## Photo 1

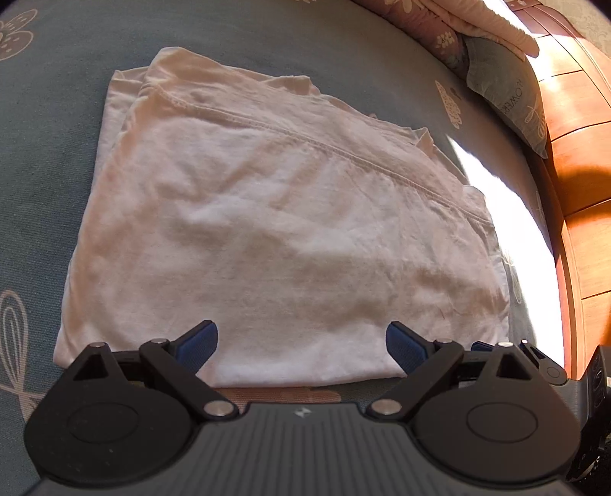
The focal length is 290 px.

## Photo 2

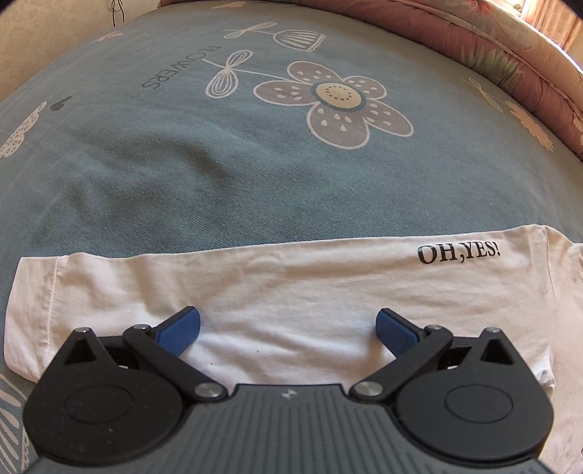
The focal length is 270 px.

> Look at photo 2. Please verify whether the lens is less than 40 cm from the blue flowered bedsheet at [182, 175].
yes
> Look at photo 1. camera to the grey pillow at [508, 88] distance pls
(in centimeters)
Depth: 48.1 cm.
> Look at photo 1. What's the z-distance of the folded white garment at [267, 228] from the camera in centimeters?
Somewhere near 19.1 cm.
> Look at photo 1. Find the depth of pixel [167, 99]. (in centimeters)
Its depth is about 17.6 cm.
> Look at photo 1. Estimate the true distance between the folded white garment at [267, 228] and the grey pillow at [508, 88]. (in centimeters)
Straight line: 74.2 cm.
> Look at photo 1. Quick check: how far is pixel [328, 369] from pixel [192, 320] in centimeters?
Looks like 9.9 cm.
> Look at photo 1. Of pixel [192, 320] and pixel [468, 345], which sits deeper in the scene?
Pixel [468, 345], it's more distant.
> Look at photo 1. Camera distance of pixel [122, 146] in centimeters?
Somewhere near 15.0 cm.
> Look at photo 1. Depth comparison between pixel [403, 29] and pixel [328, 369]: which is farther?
Pixel [403, 29] is further away.
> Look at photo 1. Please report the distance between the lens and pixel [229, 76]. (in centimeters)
Roughly 20.7 cm.
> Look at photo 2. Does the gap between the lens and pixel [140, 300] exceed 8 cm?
yes
